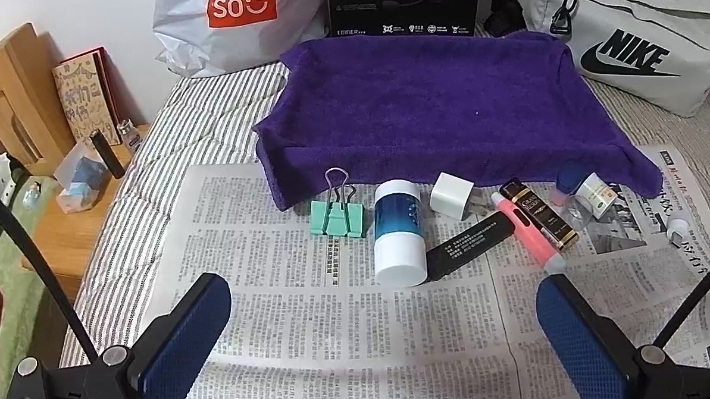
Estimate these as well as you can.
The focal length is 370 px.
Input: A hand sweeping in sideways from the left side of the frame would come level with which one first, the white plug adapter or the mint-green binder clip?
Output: the mint-green binder clip
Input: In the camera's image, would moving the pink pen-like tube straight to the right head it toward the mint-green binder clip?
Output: no
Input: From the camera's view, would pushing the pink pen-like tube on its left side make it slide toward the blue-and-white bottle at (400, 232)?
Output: no
